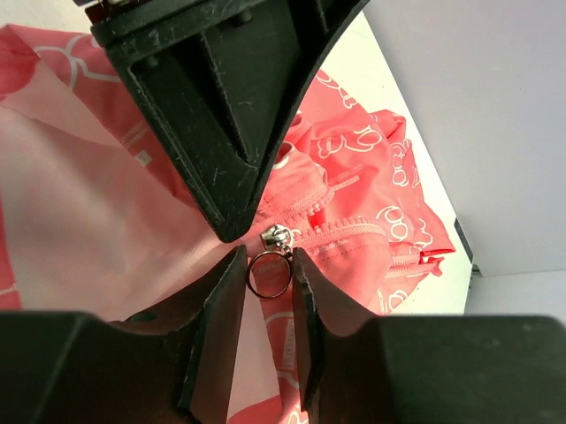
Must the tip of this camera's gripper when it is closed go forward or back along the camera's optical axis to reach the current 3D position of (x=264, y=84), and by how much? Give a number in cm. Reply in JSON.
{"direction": "back", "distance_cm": 3.7}

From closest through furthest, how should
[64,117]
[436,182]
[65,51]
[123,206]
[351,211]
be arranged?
[65,51] → [64,117] → [123,206] → [351,211] → [436,182]

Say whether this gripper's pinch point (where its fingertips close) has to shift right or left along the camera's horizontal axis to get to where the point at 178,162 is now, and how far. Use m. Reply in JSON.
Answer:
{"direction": "left", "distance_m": 0.027}

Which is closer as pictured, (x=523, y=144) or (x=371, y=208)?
(x=371, y=208)

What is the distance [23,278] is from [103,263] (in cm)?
4.5

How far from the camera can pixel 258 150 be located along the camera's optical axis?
0.12 m

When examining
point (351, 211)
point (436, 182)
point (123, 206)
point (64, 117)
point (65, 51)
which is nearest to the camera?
point (65, 51)

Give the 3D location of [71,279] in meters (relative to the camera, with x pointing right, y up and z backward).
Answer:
(-0.134, -0.040, -0.218)

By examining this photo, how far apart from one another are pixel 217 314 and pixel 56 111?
194 mm

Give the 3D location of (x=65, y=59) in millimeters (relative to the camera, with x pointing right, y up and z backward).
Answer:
(-89, 65, -141)

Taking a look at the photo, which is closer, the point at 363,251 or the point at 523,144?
the point at 363,251

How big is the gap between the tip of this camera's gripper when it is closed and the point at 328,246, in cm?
2.9

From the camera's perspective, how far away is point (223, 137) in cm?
11.5

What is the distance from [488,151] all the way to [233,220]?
694 mm

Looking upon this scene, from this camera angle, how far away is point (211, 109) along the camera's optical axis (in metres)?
0.11

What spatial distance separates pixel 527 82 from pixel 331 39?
0.64m

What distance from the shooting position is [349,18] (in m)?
0.10

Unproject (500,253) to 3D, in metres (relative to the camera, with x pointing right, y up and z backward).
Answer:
(0.492, -0.082, -0.779)

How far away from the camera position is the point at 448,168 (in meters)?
0.73

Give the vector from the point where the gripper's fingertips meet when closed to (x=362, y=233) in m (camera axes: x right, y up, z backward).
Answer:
(0.043, 0.009, -0.013)

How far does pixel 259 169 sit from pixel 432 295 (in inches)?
21.93

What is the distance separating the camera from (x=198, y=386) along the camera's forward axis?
0.250 ft

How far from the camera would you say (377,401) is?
40mm

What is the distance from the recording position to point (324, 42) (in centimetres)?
10.8

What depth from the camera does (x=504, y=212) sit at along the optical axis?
72.1 centimetres

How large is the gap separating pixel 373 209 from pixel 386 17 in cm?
47.2

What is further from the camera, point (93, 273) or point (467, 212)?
point (467, 212)
